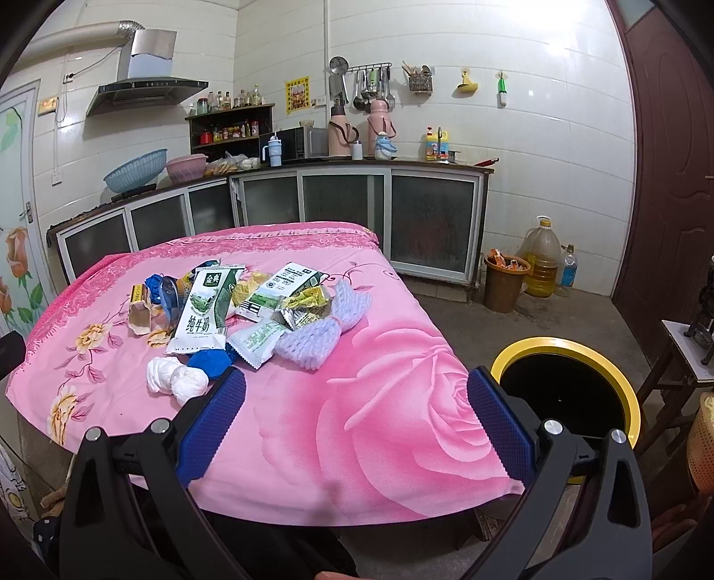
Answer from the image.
(1) what depth is the yellow-rimmed bin at [567, 386] at
Round it.
Solution: 15 inches
(2) Would you say the surface at [349, 156] or the blue scrap at [210, 362] is farther from the camera?
Solution: the surface at [349, 156]
(3) Can you see whether the surface at [367, 410] or the surface at [340, 369] is farther from the camera?
Solution: the surface at [340, 369]
(4) Which one is less deep in the scene, the surface at [196, 156] or the surface at [448, 214]?
Solution: the surface at [448, 214]
(5) What's the distance from my viewpoint to the surface at [176, 335]? Round it.
Solution: 11 inches
(6) Depth estimate for the surface at [500, 162], please. Round it.
Solution: 59 inches
(7) Judging from the image, how far is the yellow-rimmed bin at [567, 386] from the blue scrap at [210, 362]? Round it.
Solution: 22 inches
